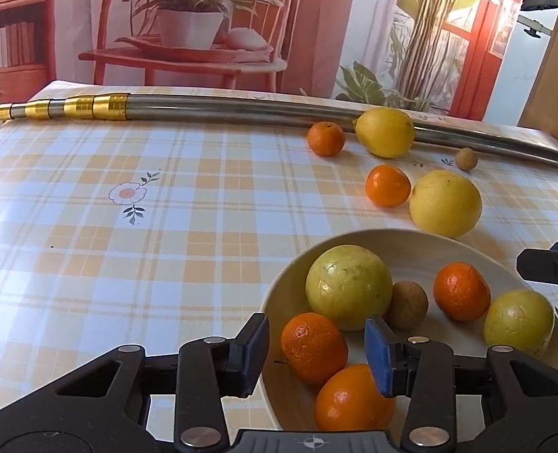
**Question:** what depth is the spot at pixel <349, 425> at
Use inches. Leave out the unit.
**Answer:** 5.5

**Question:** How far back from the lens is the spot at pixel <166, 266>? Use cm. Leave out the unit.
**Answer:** 24.5

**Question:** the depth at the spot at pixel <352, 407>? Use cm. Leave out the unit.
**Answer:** 14.3

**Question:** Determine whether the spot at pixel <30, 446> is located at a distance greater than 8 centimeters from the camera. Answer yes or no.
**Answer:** no

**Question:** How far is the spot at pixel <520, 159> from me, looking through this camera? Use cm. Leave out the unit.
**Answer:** 46.3

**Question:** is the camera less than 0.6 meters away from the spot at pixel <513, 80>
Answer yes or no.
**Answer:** no

